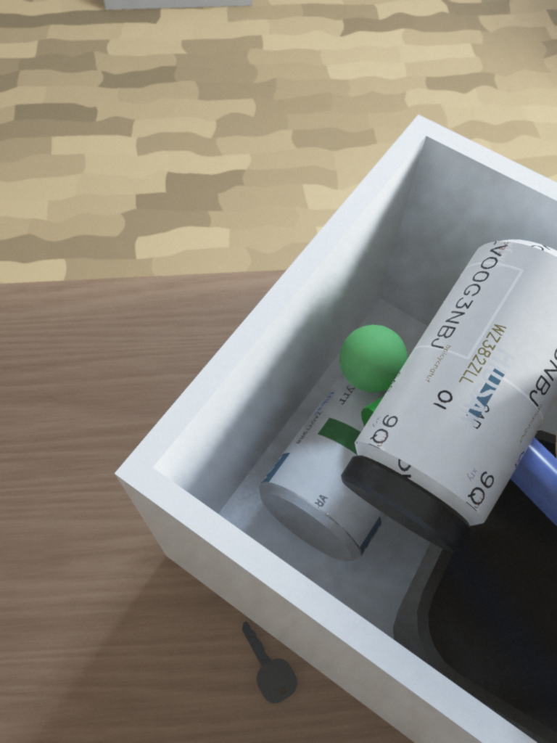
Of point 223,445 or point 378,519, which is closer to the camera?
point 223,445

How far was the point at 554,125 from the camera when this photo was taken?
1529 millimetres

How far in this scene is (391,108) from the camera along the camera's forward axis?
1.544 m

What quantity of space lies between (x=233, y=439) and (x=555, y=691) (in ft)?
0.801

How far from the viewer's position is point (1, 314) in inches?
20.37

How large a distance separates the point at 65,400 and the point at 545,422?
1.127 feet

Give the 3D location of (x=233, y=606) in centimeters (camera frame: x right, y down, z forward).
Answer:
(-2.8, 14.8, 42.5)

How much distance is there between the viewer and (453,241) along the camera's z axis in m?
0.430

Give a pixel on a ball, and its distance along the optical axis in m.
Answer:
(372, 358), 0.380 m

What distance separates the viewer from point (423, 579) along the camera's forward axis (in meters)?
0.382

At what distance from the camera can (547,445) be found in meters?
0.402

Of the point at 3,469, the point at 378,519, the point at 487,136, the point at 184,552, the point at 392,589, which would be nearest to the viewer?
the point at 184,552

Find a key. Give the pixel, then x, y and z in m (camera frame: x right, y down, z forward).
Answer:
(270, 670), at (-0.005, 0.180, 0.406)

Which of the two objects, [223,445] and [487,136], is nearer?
[223,445]

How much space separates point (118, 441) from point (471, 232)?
0.895 ft

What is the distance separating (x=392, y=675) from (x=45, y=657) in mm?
249

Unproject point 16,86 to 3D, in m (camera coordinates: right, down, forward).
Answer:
(-0.601, -0.653, 1.552)

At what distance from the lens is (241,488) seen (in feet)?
1.498

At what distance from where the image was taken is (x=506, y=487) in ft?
1.501
